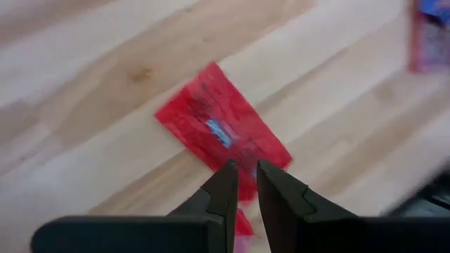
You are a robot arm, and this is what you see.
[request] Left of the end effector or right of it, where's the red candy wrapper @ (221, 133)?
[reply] left
